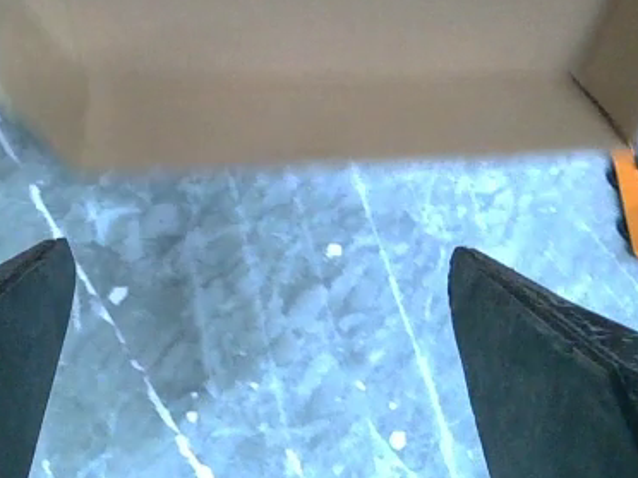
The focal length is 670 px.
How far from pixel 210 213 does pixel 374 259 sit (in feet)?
0.293

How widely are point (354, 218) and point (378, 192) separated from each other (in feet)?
0.082

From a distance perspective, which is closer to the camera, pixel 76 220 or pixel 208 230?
pixel 76 220

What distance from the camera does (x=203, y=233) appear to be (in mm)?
317

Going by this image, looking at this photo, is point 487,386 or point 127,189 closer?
point 487,386

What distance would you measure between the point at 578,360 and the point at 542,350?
0.034 feet

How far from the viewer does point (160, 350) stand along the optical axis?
28.6 cm

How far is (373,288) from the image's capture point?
34.5cm

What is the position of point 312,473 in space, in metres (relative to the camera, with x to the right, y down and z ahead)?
(-0.003, 0.099, 0.293)

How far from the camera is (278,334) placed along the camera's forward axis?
312 mm

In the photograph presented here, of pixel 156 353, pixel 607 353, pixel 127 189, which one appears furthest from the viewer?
pixel 127 189

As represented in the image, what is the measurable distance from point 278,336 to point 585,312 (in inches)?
8.33

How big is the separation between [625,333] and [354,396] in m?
0.222

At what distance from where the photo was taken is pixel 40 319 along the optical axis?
0.391 feet

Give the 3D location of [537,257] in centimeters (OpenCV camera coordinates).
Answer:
(12.6, 1.0, 40.3)

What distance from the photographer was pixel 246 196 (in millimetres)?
337

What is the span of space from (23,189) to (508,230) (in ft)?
0.879

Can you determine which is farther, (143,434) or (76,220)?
(76,220)

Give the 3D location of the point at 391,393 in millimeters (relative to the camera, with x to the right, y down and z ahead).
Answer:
(33, 71, 324)

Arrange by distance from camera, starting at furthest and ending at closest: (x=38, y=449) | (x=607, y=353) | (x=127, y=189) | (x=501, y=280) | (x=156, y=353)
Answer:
(x=127, y=189)
(x=156, y=353)
(x=38, y=449)
(x=501, y=280)
(x=607, y=353)

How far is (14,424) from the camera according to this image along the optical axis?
0.109 metres

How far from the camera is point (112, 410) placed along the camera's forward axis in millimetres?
268

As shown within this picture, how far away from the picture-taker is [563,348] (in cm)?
9.9
